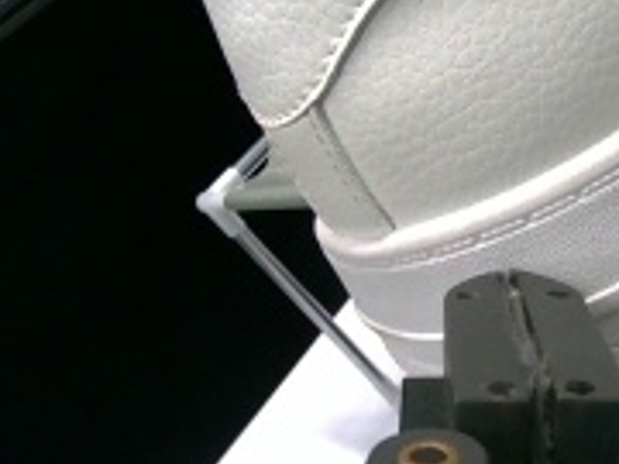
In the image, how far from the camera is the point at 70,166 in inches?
47.40

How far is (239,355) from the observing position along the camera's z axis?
53.00 inches

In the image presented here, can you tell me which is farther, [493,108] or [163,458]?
[163,458]

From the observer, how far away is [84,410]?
48.51 inches

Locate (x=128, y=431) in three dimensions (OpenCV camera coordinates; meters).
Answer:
(-0.289, 0.328, 1.267)

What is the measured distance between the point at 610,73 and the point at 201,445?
130.4cm

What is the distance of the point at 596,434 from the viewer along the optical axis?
0.246ft

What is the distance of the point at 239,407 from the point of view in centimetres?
135.0

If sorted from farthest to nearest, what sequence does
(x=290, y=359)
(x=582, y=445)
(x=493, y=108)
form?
(x=290, y=359)
(x=493, y=108)
(x=582, y=445)

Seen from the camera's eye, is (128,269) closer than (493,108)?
No

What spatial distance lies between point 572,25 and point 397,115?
31mm

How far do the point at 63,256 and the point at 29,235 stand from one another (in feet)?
0.182

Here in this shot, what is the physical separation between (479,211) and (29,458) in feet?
3.997

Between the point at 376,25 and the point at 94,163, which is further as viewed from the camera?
the point at 94,163

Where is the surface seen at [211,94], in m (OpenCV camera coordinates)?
(-0.155, -0.225, 1.306)

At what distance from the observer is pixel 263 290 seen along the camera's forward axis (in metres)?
1.362

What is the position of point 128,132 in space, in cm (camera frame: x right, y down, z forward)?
(-27.3, -15.2, 124.4)

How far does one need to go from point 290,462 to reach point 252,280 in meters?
0.828

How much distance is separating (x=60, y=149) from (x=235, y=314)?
1.256ft

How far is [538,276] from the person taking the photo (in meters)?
0.119

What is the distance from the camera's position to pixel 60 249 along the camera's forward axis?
1204 millimetres

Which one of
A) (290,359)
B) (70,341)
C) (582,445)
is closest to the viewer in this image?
(582,445)

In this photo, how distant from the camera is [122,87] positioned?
123.3 centimetres
